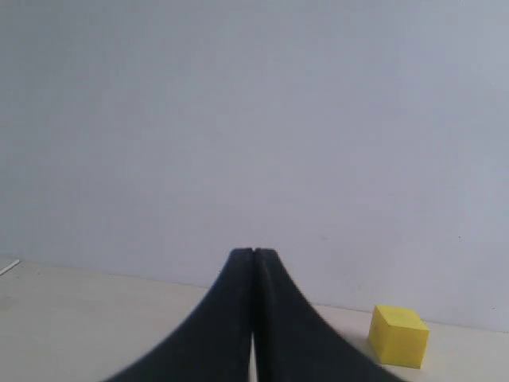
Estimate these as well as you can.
The width of the yellow cube is 8.2 cm.
The camera's distance to the yellow cube comes out to 55.2 cm.
